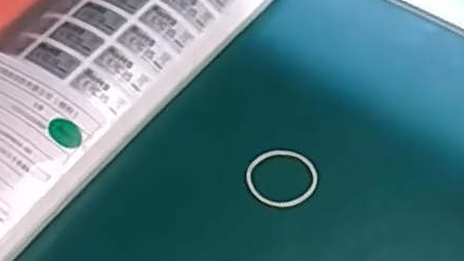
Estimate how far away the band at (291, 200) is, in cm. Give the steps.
Edge pixels: (244, 179), (318, 179)
Actual span ≈ 3.8 cm
Apparent span = 318 - 244 = 74 px
Focal length ≈ 690 px
Depth = focal length * actual span / apparent span = 690 * 3.8 / 74 = 35.4 cm
